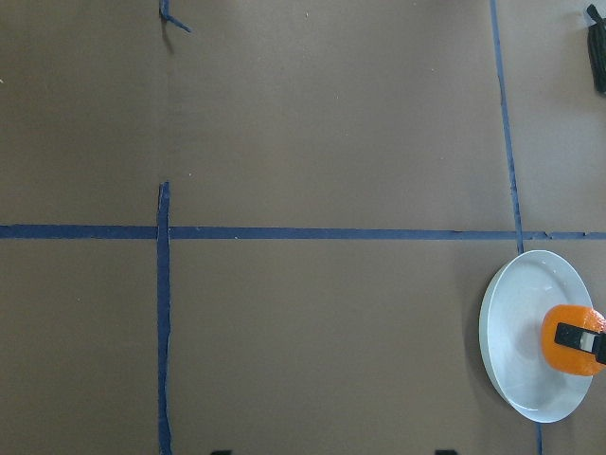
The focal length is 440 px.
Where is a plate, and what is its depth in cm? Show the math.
Position in the image: (537, 282)
Endpoints: (534, 420), (536, 250)
Span in pixels = √((536 - 534)² + (420 - 250)²) = 170 px
Real span ≈ 18.2 cm
Distance from the camera = focal length · real span / span in pixels = 440 · 18.2 / 170 = 47.1 cm
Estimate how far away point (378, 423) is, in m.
0.396
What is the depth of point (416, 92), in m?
0.467
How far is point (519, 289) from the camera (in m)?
0.497
